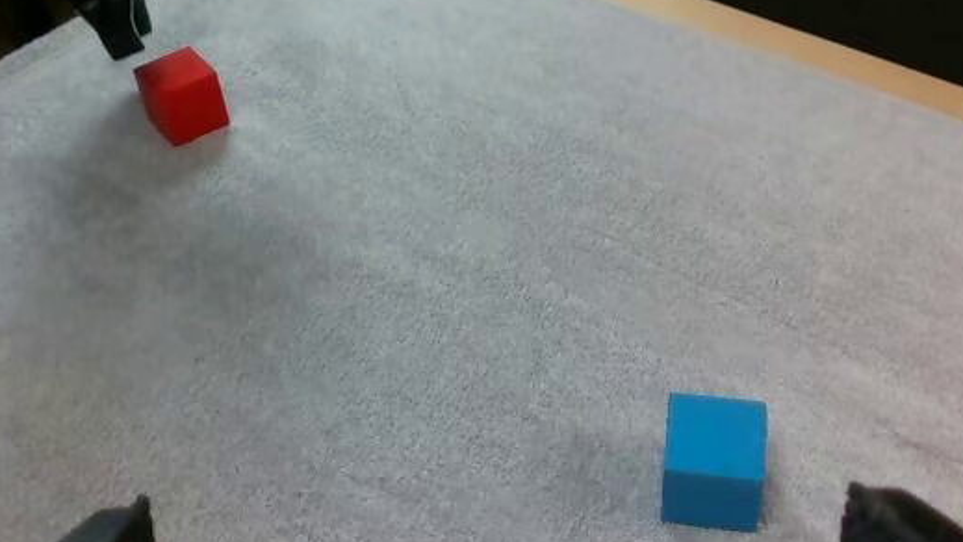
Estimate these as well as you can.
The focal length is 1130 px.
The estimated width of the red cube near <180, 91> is five centimetres.
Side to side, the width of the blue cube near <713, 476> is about four centimetres.
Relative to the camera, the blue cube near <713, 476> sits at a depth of forty-six centimetres.
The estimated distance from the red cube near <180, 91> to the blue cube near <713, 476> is thirty-nine centimetres.
